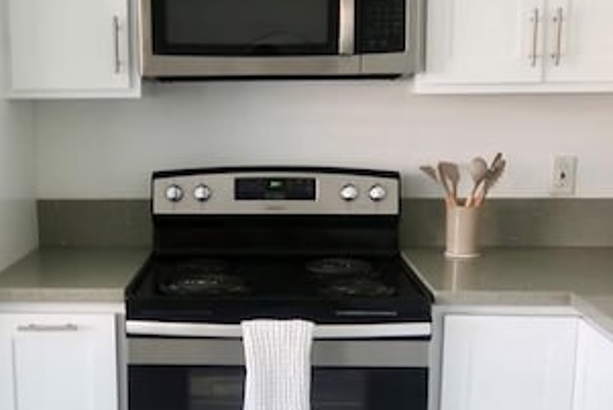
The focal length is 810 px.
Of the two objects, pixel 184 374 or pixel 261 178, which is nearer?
pixel 184 374

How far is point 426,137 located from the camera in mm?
2618

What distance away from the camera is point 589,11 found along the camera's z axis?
7.59 feet

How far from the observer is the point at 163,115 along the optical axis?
8.41 feet

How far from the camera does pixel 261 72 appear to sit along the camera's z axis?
7.31 feet

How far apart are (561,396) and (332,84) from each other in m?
1.13

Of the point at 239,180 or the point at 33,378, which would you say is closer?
the point at 33,378

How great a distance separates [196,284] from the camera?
6.93 ft

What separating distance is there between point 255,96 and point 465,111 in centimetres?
66

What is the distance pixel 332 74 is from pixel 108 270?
0.82 metres

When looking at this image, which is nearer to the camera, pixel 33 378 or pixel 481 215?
pixel 33 378

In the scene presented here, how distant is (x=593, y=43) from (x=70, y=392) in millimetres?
1682

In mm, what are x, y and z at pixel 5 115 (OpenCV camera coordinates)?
(-861, -256, 2261)

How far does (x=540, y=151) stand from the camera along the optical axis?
8.69 ft

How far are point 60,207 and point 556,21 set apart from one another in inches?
61.9

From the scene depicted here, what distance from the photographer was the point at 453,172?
2463 mm

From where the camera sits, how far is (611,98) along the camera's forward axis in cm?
264

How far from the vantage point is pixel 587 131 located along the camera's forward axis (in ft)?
8.69

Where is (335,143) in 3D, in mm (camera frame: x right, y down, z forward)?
(85, -192, 2606)

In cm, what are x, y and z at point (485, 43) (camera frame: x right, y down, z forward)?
(48, -44, 231)

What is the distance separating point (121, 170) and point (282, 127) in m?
0.53
